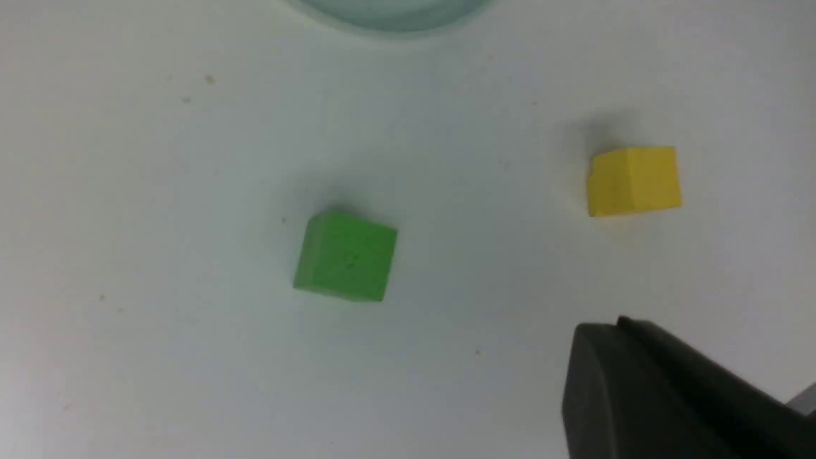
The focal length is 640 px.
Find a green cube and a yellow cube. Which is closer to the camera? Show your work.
Green cube: at (345, 257), depth ≈ 28.5 cm
Yellow cube: at (632, 180), depth ≈ 34.8 cm
Comparison: 28.5 < 34.8
Answer: green cube
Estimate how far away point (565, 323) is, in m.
0.36
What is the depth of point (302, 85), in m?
0.33
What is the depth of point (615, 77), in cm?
40.2
